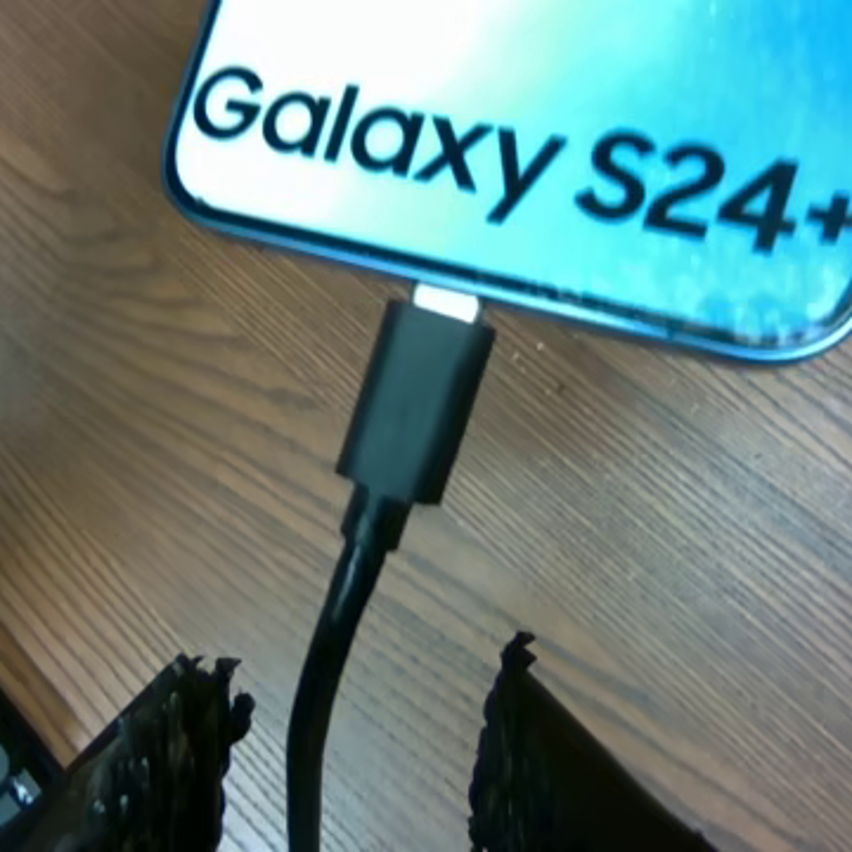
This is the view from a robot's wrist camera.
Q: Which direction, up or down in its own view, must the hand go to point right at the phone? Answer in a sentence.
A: Move up in the image.
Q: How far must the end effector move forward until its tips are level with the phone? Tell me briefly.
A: About 9 mm.
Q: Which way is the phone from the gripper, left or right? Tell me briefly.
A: Easy: right.
